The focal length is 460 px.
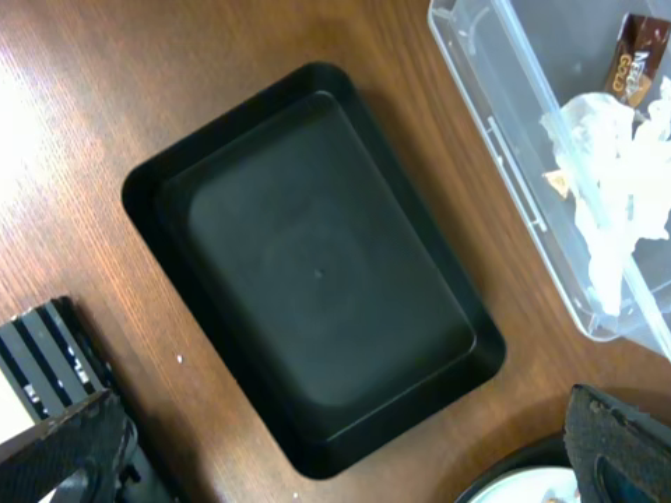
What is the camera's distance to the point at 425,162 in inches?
14.51

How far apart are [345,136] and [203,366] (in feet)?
0.715

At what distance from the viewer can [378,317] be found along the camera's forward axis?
1.223 ft

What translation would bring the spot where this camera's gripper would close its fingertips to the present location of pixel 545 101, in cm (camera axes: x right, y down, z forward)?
(12.6, -12.5, 17.6)

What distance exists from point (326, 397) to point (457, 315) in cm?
12.8

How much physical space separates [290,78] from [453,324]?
23.5 cm

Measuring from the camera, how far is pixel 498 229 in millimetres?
374

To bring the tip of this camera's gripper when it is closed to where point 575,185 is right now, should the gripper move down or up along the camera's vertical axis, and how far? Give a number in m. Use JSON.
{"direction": "up", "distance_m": 0.079}

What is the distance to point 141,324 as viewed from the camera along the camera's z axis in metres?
0.365

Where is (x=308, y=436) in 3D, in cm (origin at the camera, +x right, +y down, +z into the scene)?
(-2.2, 15.3, 37.5)

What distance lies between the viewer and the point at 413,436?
380 mm

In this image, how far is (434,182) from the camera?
370mm

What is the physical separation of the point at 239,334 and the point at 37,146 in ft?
0.700

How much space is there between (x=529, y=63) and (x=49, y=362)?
0.394m

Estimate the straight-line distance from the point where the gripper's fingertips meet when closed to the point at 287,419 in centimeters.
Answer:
29.9

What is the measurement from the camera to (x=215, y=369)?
1.211 feet

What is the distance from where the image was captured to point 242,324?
1.208ft

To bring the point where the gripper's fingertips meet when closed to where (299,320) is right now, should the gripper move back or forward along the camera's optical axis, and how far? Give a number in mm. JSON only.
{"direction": "forward", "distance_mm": 275}

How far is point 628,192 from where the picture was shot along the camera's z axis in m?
0.343

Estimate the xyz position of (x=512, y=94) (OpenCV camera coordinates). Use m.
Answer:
(0.135, -0.120, 0.340)

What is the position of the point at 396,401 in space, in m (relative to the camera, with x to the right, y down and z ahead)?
(0.051, 0.125, 0.376)

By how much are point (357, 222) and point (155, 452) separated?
0.813 feet
